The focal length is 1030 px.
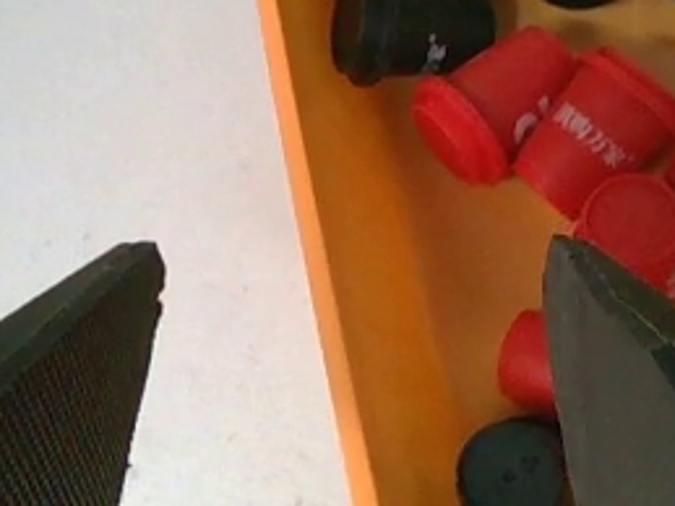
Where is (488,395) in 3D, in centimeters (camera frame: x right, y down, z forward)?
(4.1, 3.8, 28.6)

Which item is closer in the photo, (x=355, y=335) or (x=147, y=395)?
(x=355, y=335)

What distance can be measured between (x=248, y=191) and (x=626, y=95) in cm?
12.2

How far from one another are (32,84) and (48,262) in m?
0.07

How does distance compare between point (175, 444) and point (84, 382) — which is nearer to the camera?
point (84, 382)

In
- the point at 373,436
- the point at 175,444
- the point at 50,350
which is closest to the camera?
the point at 50,350

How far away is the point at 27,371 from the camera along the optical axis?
0.320 ft

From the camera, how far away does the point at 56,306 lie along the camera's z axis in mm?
118

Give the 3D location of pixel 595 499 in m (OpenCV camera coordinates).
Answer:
(0.030, 0.028, 0.122)

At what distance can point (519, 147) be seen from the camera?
0.28 meters

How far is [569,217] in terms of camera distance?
0.940 ft

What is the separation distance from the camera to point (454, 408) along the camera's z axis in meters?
0.29

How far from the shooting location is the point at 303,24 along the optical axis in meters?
0.29

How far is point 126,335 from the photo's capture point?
0.14 metres

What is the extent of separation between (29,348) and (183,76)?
0.26 m

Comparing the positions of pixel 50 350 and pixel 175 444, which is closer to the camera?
pixel 50 350

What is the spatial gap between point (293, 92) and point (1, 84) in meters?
0.16

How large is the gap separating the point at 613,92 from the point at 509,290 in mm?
63

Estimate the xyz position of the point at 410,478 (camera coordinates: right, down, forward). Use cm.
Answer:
(1.7, 5.1, 24.2)

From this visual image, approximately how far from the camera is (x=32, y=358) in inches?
3.98

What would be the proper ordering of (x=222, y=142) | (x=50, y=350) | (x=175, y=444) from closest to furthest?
1. (x=50, y=350)
2. (x=175, y=444)
3. (x=222, y=142)

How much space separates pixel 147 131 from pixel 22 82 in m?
0.06

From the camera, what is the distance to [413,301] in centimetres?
29.5
